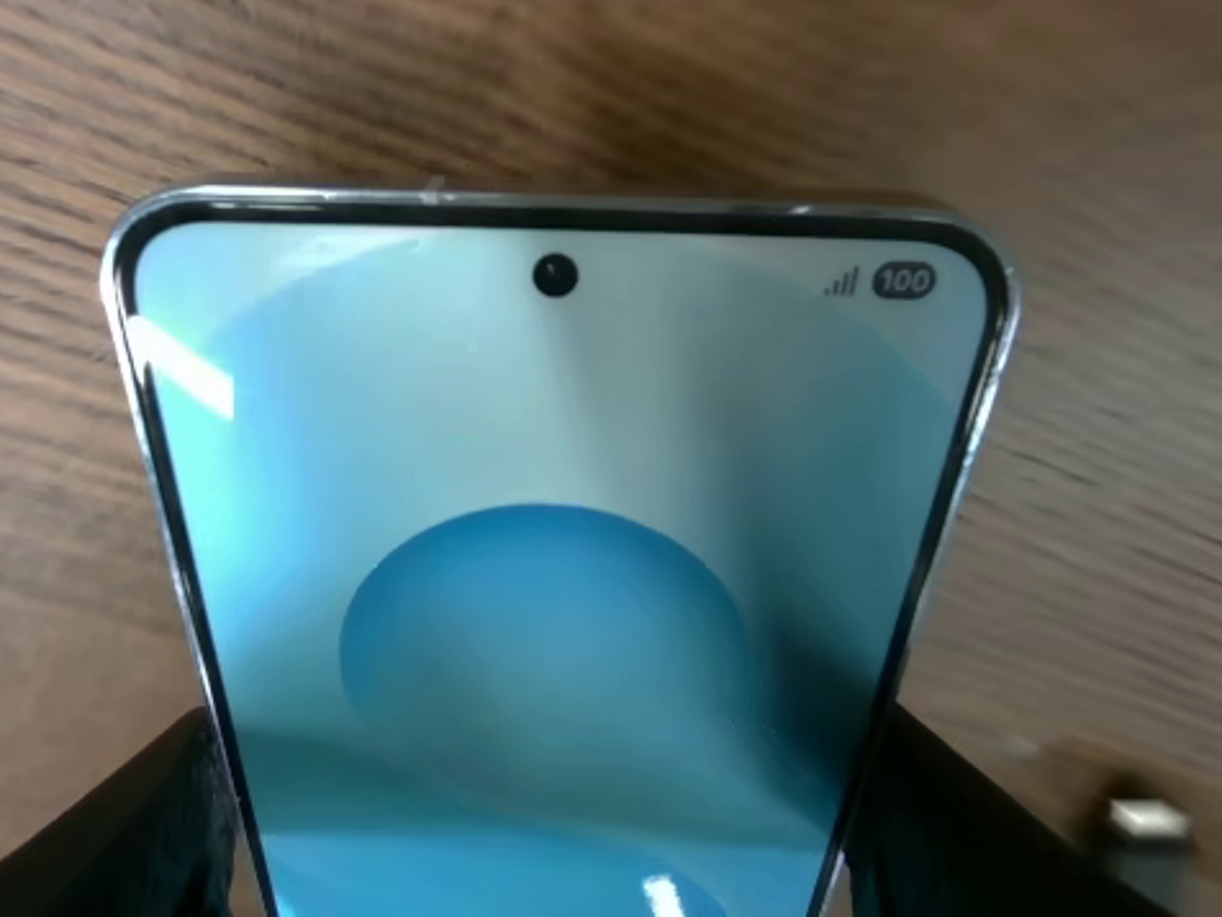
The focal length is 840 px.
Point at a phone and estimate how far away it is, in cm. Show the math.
Position in the image: (560, 432)
Edges: (167, 547), (927, 569)
Span in pixels = √((927 − 167)² + (569 − 547)²) = 760 px
Real span ≈ 6.5 cm
Depth = focal length × real span ÷ span in pixels = 840 × 6.5 ÷ 760 = 7.2 cm
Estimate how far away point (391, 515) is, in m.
0.069
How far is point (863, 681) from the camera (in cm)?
7.7
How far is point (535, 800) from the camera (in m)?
0.084
